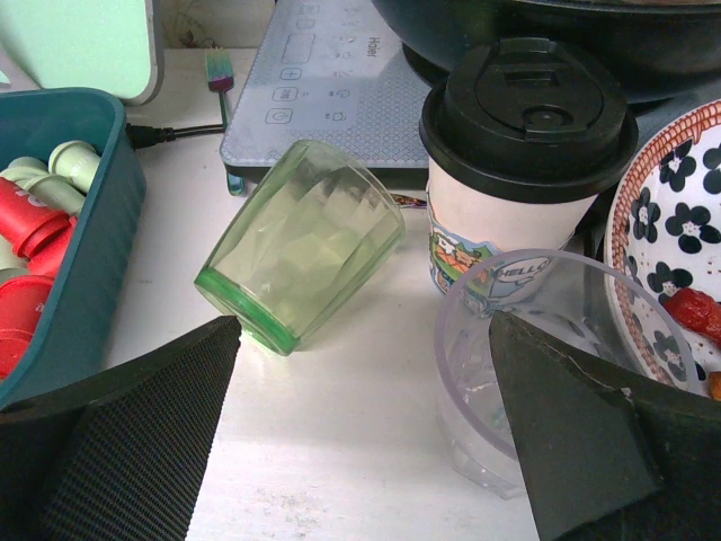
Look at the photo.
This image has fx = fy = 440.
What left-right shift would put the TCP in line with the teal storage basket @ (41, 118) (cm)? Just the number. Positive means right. -21
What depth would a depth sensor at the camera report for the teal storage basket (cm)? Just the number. 30
